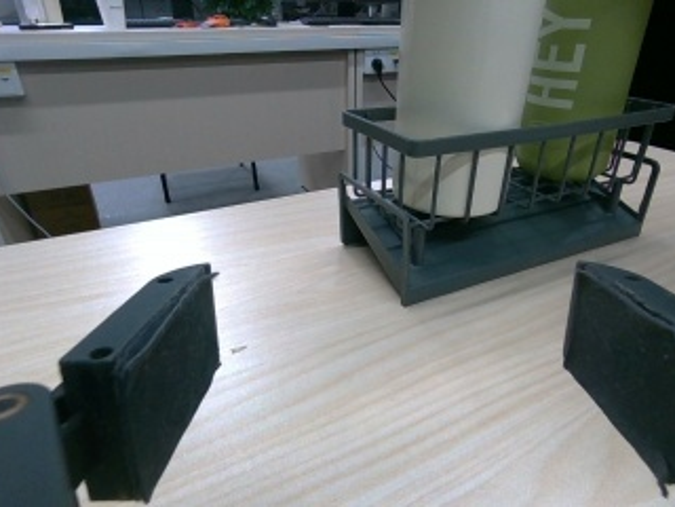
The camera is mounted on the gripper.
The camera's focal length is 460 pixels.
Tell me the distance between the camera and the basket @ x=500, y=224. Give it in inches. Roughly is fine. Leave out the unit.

13

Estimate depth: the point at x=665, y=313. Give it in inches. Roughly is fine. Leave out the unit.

3

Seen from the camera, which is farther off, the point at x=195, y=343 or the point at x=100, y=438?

point at x=195, y=343

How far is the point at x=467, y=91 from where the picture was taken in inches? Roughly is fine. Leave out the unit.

10

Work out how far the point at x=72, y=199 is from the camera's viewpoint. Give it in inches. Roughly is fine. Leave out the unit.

69

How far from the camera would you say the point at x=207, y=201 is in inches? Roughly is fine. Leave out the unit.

85

